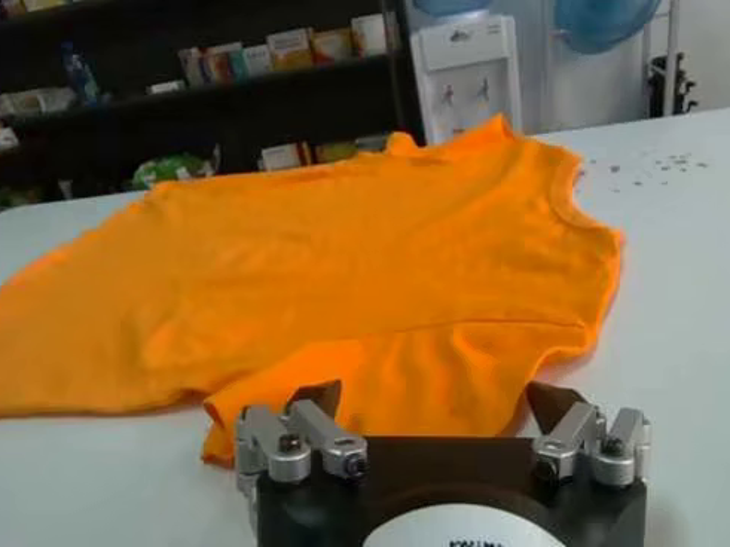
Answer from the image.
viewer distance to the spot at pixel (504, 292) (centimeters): 29
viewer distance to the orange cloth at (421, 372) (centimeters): 24
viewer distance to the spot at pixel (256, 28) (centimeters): 182
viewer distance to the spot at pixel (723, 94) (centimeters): 159
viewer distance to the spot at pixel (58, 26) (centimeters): 196
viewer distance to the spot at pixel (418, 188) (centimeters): 49
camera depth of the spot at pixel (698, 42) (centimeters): 153
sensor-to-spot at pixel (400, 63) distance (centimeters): 165
